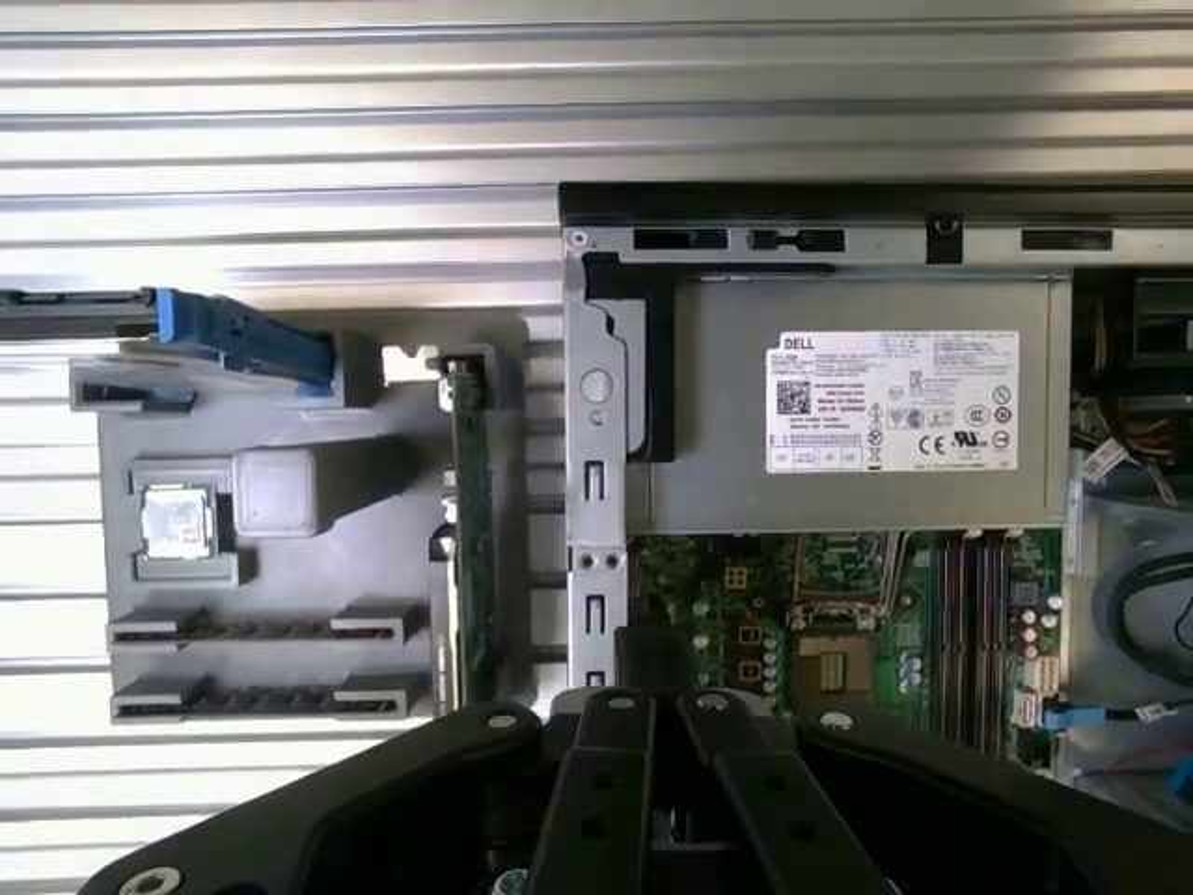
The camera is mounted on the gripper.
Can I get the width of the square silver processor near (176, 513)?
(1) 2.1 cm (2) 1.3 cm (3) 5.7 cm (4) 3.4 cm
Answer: 4
